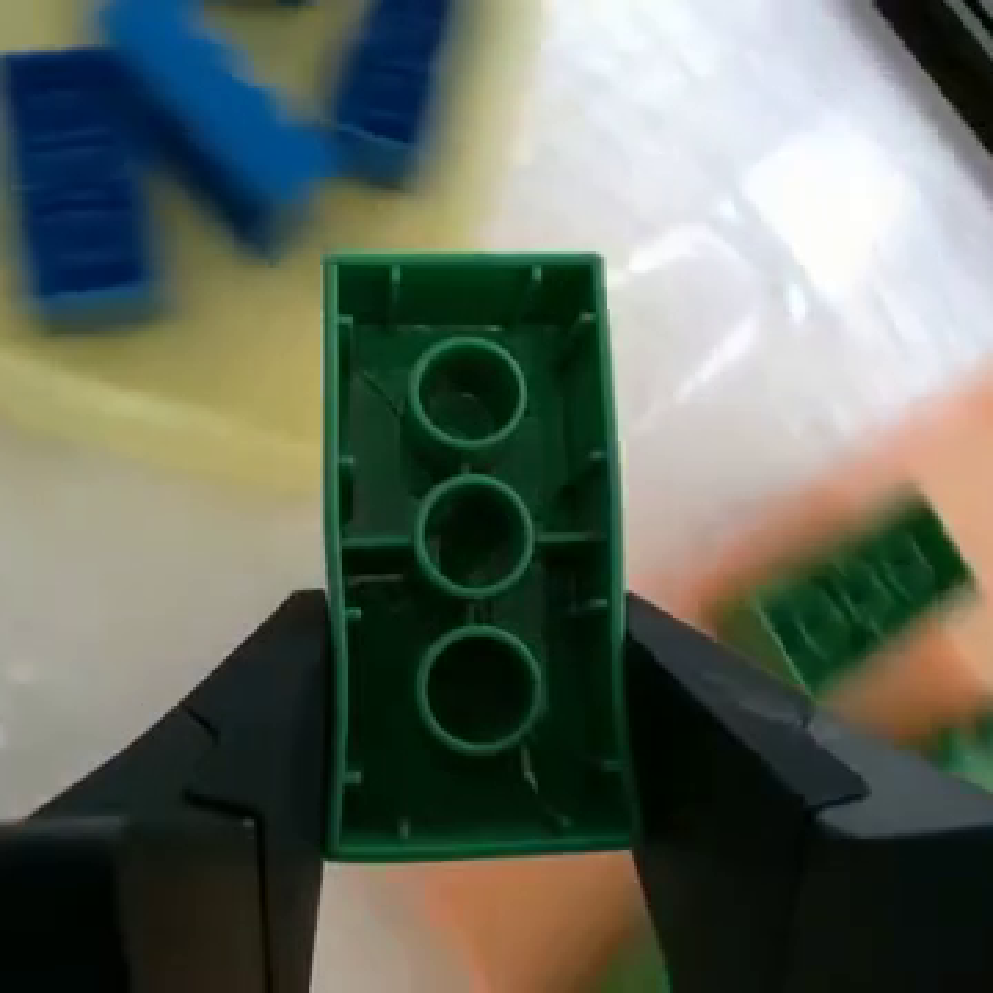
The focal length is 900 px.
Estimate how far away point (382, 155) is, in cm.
22.8
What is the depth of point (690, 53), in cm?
29.6
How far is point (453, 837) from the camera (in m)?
0.09
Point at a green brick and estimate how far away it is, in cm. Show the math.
Location: (470, 553)
Edge pixels: (481, 255), (481, 856)
Size in the image = 856 - 255 = 601 px
Actual size ≈ 6.5 cm
Depth = focal length · actual size / size in the image = 900 · 6.5 / 601 = 9.7 cm
